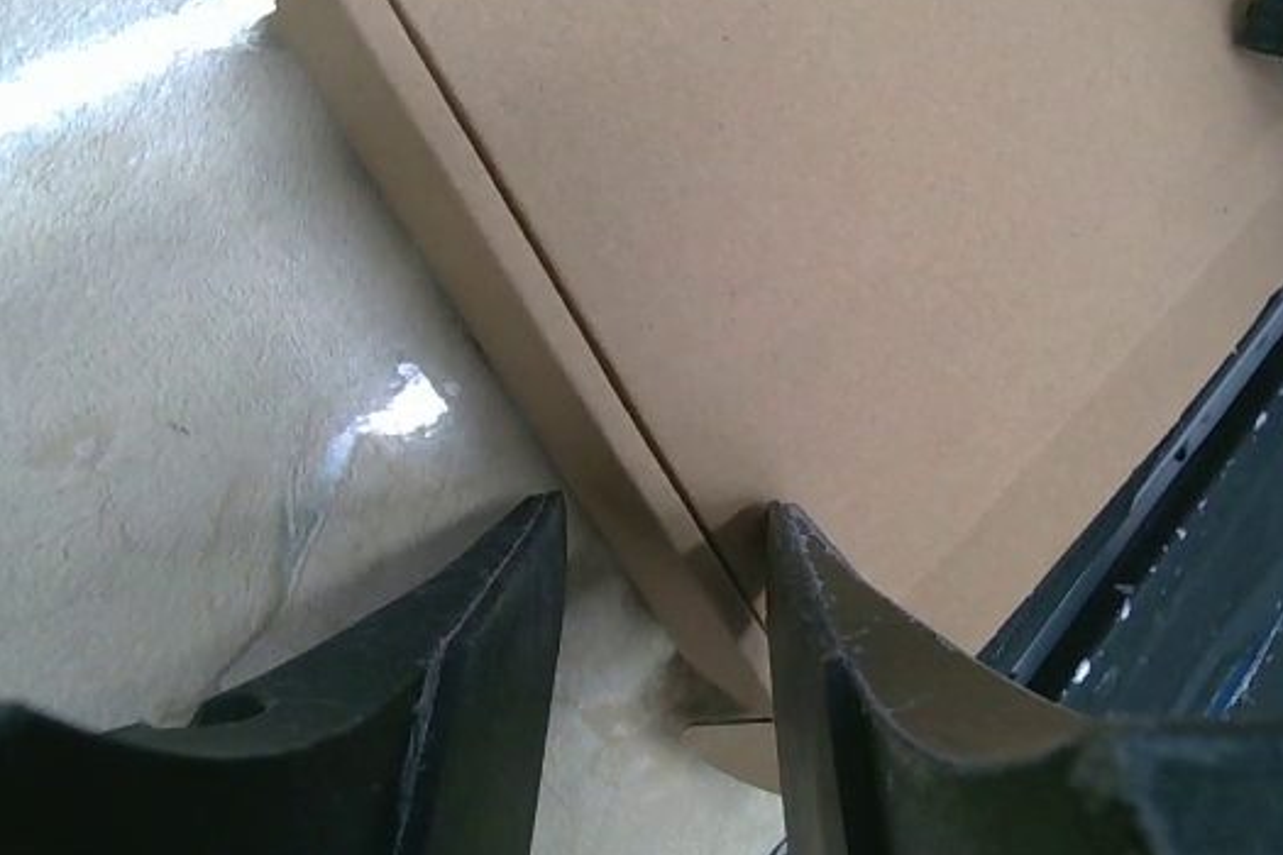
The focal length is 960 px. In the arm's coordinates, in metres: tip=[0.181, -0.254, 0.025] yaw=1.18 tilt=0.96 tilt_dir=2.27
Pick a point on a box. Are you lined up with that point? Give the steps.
Box: at (815, 123)
Spot straight below the gripper: (661, 521)
Offset right in the image ≈ 0.020 m
Offset up in the image ≈ 0.061 m
Image right, in the arm's axes = (cos(yaw), sin(yaw)) = (cos(1.18), sin(1.18)) = (0.381, 0.925)
Image up, in the arm's axes = (-sin(yaw), cos(yaw)) = (-0.925, 0.381)
Move = offset right × image right + offset up × image up = 0.020 × (0.381, 0.925) + 0.061 × (-0.925, 0.381) = (-0.049, 0.042) m
Goal = tip + move = (0.181, -0.254) + (-0.049, 0.042) = (0.132, -0.212) m
Length of the move = √((-0.049)² + 0.042²) = 0.065 m
Lined up (within 0.02 m)? 0.065 ≥ 0.02, so no
